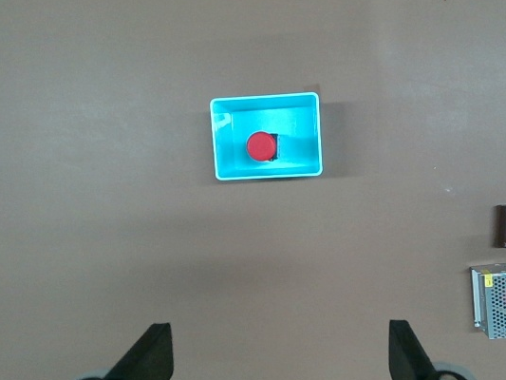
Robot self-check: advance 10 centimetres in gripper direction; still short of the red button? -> yes
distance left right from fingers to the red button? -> left: 4.5 centimetres
